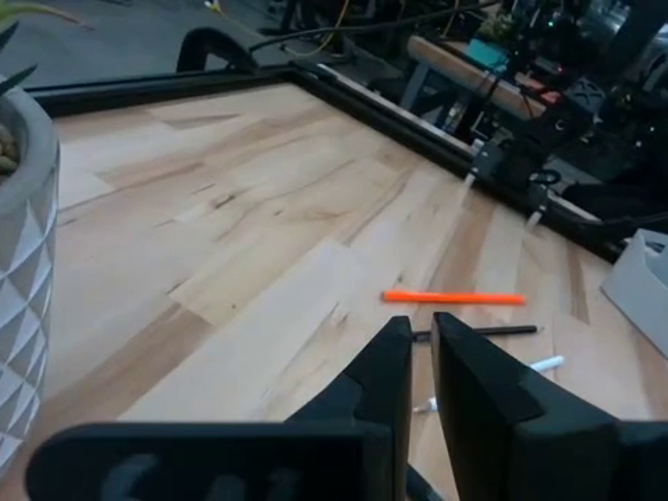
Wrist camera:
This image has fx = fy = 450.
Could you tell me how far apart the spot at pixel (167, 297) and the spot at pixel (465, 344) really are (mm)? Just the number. 226
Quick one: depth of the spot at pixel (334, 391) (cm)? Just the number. 6.7
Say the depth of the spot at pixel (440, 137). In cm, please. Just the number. 70.4
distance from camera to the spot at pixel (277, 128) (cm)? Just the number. 53.9
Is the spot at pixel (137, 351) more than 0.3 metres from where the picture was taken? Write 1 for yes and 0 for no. 0
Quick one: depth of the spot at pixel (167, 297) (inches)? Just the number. 10.8
